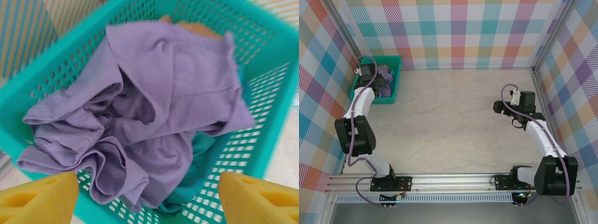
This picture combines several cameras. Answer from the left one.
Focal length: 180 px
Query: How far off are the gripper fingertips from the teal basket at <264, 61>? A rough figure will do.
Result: 12 inches
